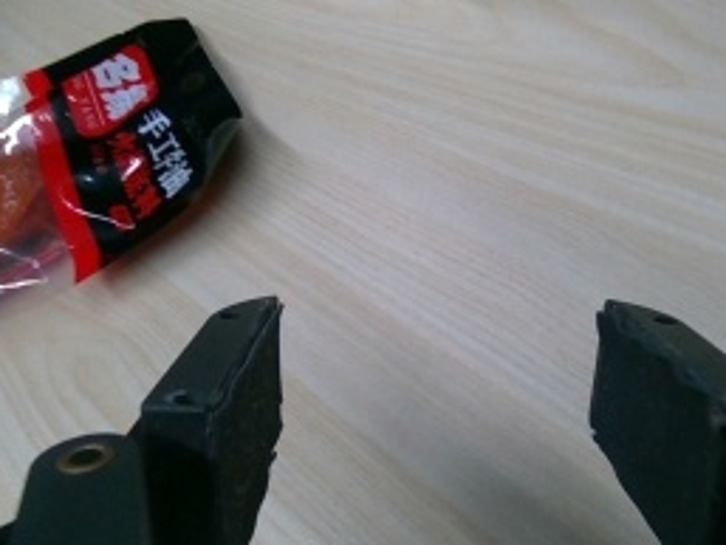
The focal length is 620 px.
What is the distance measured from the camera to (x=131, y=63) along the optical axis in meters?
0.235

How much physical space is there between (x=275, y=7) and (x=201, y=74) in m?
0.050

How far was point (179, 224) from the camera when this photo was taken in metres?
0.199

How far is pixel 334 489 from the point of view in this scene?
13.9 cm

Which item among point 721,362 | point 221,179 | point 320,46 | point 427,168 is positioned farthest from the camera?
point 320,46

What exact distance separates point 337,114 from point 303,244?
0.051m

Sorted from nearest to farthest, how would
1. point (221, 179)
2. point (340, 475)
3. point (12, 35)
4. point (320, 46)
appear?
point (340, 475), point (221, 179), point (320, 46), point (12, 35)

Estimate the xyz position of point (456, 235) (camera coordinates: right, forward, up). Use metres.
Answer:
(0.025, 0.166, 0.010)

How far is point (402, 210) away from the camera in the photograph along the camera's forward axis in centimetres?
17.6

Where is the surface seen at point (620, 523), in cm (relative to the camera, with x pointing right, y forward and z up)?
(5.1, 11.9, -5.0)

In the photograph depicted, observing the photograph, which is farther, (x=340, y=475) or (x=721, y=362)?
(x=340, y=475)

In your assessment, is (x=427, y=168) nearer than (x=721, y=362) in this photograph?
No

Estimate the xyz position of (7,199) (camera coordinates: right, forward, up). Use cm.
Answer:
(-11.4, 20.0, 2.3)

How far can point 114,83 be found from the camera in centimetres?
23.0

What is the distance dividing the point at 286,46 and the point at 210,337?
0.172m

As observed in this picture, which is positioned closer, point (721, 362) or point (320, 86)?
point (721, 362)

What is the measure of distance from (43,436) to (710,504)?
16.5 cm

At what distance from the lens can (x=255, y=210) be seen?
0.629 ft

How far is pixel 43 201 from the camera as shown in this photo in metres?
0.199

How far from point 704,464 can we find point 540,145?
120mm

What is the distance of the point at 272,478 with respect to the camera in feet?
0.473

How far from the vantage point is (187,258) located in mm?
190
